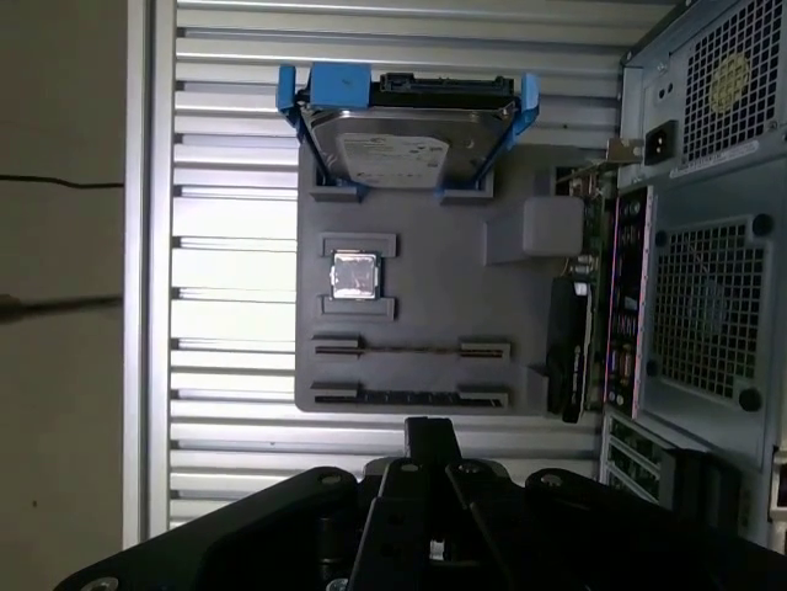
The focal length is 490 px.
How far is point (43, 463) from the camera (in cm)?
118.0
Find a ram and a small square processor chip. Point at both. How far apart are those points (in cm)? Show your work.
Ram: at (410, 347), depth ≈ 36.8 cm
Small square processor chip: at (354, 275), depth ≈ 35.5 cm
Difference across the image ≈ 6.8 cm
Depth difference = 36.8 - 35.5 = 1.3 cm
Straight-line distance = √(difference across the image² + depth difference²) = √(6.8² + 1.3²) = 6.9 cm
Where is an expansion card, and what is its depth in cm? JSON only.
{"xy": [578, 350], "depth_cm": 29.9}
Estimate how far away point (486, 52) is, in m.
0.367
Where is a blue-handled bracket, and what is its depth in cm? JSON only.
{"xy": [341, 85], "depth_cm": 21.2}
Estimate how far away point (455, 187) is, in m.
0.338
